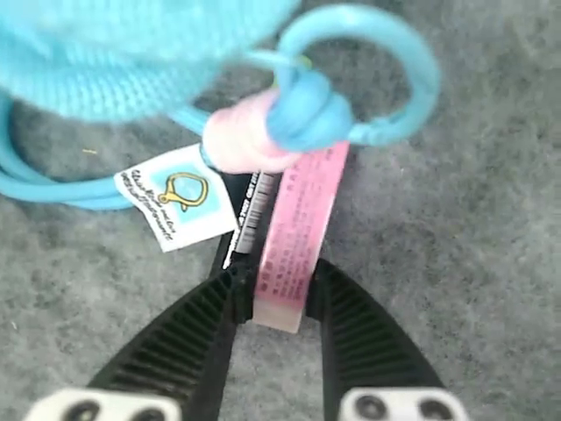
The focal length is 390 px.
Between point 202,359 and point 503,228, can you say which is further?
point 503,228

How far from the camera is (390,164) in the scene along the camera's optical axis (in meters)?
0.13

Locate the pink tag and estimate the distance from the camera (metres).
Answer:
(294, 246), 0.114 metres

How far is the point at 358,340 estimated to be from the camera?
0.09m

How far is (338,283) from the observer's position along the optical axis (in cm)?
11.2

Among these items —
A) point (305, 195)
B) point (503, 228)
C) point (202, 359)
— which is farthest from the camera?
point (503, 228)

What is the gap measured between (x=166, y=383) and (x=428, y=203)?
94mm

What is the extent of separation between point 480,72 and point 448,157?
28mm

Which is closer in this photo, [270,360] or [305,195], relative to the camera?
[305,195]

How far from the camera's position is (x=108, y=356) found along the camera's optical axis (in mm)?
131

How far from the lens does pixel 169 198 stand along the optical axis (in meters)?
0.12

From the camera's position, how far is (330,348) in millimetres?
93

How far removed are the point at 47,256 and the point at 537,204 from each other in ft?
0.52

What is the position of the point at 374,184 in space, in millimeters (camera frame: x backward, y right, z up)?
(-128, 28, 8)

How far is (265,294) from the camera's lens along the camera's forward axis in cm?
11.7

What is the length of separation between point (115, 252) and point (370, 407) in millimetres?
91

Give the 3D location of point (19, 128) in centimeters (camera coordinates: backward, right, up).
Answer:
(-12.0, -8.2, 2.5)

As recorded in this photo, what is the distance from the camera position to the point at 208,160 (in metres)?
0.12

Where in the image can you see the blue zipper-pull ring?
(359, 79)
